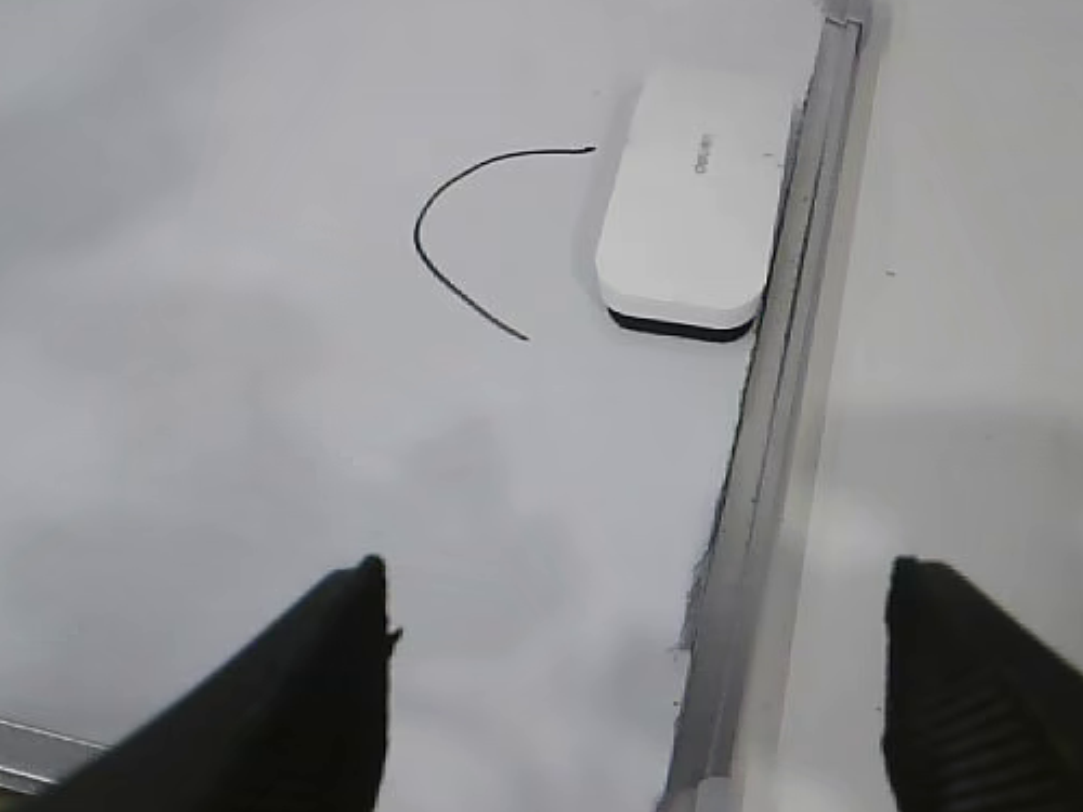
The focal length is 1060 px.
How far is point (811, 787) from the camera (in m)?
0.31
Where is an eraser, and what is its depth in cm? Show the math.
Position in the image: (694, 204)
Endpoints: (615, 180), (779, 210)
Size in the image = √((779 - 615)² + (210 - 180)²) = 167 px
True size ≈ 6.2 cm
Distance = focal length · true size / size in the image = 1060 · 6.2 / 167 = 39.4 cm
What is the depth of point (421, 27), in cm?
49.8
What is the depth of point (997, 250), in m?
0.43
